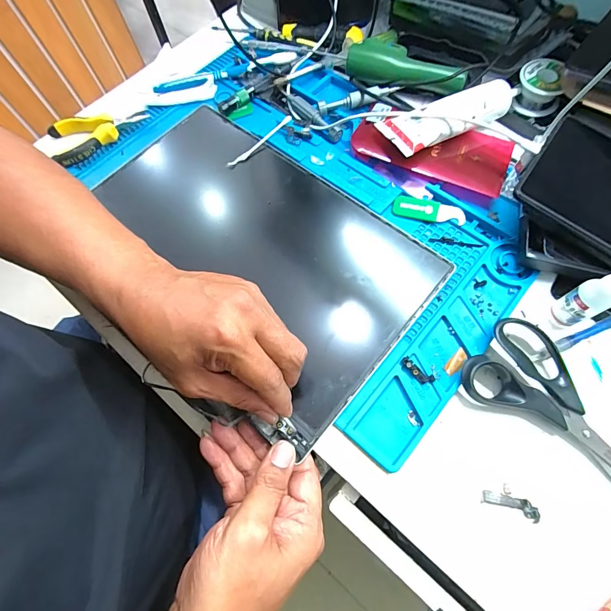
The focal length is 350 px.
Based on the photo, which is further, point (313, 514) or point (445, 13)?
point (445, 13)

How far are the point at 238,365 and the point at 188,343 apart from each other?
34 millimetres

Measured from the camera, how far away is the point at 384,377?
0.298 m

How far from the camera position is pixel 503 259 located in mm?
335

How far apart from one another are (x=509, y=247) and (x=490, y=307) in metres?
0.065

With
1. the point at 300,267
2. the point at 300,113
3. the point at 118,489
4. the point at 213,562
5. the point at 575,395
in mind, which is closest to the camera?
the point at 213,562

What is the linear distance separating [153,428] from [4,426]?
0.418ft

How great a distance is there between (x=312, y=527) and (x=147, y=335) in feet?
0.563

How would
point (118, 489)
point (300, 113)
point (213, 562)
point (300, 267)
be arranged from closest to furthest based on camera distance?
point (213, 562) < point (118, 489) < point (300, 113) < point (300, 267)

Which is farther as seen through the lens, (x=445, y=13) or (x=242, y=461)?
(x=445, y=13)

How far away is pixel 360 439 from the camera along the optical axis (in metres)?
0.281

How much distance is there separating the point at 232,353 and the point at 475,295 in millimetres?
233

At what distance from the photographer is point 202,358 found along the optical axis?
224mm

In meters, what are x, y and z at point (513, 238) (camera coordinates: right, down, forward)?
(0.199, -0.064, 0.336)

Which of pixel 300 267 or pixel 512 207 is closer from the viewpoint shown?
pixel 512 207

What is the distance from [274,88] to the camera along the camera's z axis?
429 millimetres

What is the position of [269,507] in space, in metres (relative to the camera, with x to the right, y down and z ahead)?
(-0.024, 0.134, 0.232)

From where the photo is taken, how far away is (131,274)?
25.2cm

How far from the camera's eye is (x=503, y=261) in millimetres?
334

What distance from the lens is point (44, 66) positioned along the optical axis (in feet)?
4.450

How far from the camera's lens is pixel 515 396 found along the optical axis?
0.278 meters

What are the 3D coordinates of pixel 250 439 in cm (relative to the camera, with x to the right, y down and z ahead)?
(-4.5, 10.9, 28.5)

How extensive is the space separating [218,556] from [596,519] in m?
0.302
